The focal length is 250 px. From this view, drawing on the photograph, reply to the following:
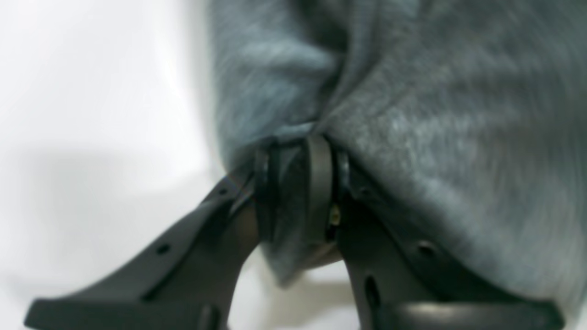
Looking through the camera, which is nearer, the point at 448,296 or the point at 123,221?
the point at 448,296

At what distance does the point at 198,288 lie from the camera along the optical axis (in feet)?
0.203

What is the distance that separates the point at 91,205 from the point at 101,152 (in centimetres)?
2.4

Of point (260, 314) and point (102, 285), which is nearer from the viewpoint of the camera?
point (102, 285)

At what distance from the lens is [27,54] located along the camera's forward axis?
103mm

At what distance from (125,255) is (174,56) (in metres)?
0.092

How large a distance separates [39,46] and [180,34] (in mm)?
59

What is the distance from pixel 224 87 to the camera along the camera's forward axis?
0.106m

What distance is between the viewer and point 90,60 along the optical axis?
105 mm

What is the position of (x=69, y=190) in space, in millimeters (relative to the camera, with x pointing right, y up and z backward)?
(-101, -10, -109)

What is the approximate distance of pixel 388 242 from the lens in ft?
0.210

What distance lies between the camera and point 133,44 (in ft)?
0.345

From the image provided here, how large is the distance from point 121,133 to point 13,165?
0.050 meters

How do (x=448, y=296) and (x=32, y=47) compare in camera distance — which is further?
(x=32, y=47)

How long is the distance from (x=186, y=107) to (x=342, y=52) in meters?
0.073

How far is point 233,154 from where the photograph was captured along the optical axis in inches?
4.28

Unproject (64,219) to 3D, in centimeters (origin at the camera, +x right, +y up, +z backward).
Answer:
(-10.5, -2.3, -11.0)

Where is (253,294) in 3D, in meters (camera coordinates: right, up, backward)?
(-0.021, -0.060, -0.118)

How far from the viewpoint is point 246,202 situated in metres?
0.082

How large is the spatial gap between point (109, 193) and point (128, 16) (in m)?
0.077

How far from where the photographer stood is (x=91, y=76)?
0.105 metres
